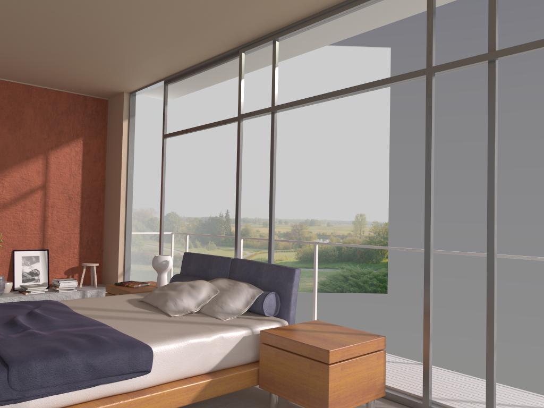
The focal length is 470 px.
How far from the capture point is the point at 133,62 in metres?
5.64

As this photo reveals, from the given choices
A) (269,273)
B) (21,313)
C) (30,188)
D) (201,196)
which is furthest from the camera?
(201,196)

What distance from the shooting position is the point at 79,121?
280 inches

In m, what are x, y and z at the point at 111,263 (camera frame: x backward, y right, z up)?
(-7.06, -2.40, -0.90)

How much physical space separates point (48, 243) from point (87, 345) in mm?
4725

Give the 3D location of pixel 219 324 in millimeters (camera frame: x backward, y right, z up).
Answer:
(-3332, -374, -851)

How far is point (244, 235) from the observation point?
23843 mm

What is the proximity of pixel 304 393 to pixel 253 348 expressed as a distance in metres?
0.54

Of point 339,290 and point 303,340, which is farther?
point 339,290

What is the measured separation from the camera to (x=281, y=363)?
304 centimetres

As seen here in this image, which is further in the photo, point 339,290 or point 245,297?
point 339,290

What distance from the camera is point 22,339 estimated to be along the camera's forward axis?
2.70 m

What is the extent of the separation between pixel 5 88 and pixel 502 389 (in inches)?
268

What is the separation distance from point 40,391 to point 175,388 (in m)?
0.76

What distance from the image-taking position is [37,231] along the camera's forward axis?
6.70 metres

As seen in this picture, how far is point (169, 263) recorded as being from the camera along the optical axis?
16.5ft

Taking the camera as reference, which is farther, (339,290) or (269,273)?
(339,290)

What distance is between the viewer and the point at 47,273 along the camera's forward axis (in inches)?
264

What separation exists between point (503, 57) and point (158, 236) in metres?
22.1

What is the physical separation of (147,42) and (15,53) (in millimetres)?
1686

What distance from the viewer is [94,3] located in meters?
4.09

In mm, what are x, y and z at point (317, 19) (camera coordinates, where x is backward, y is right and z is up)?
(-4184, 408, 1639)

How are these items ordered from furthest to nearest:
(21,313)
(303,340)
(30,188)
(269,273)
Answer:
(30,188)
(269,273)
(21,313)
(303,340)
